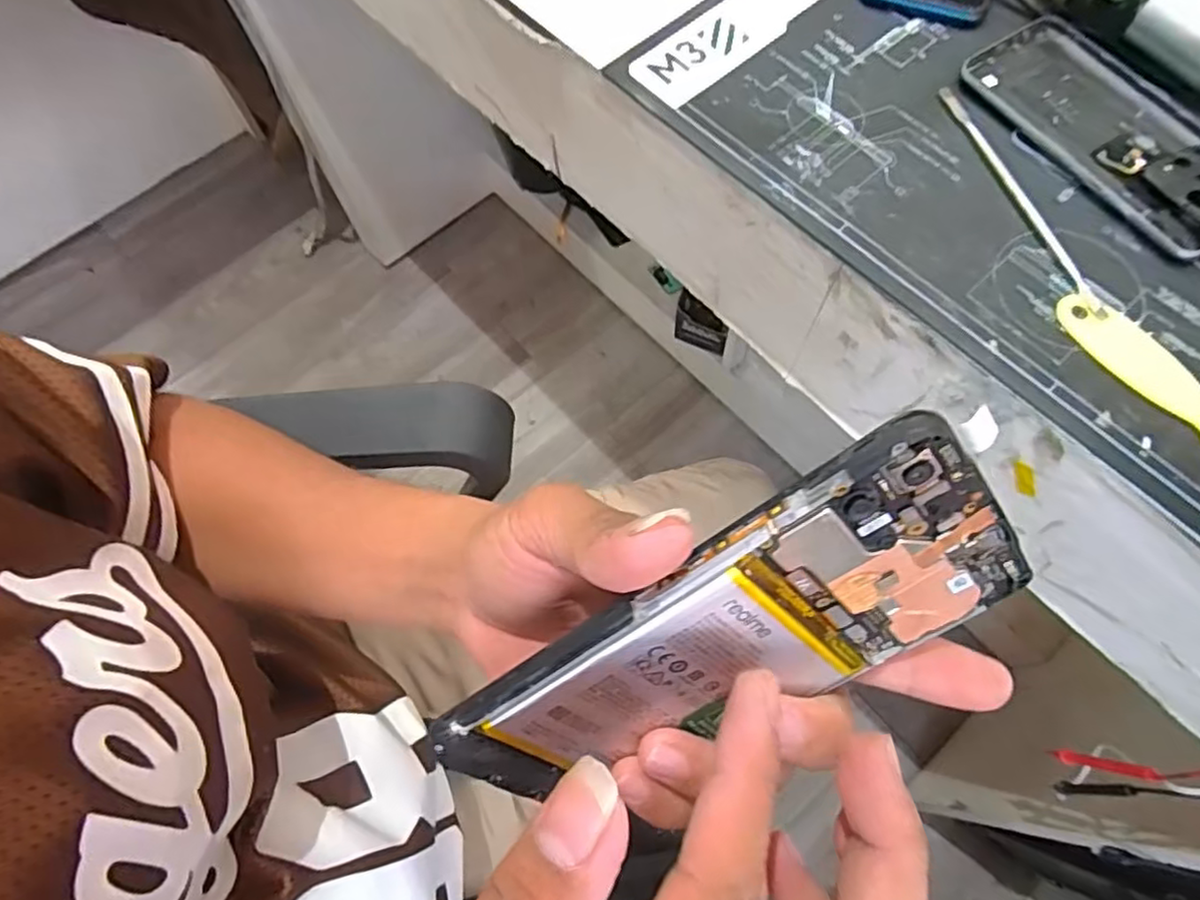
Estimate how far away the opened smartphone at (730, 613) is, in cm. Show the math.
Opposite edges: (448, 770), (972, 456)
True size across the view ~ 16.5 cm
Size in the image = sqrt((972 - 448)**2 + (770 - 456)**2) = 611 px
Focal length ~ 660 px
Distance from the camera = focal length * true size / size in the image = 660 * 16.5 / 611 = 17.8 cm
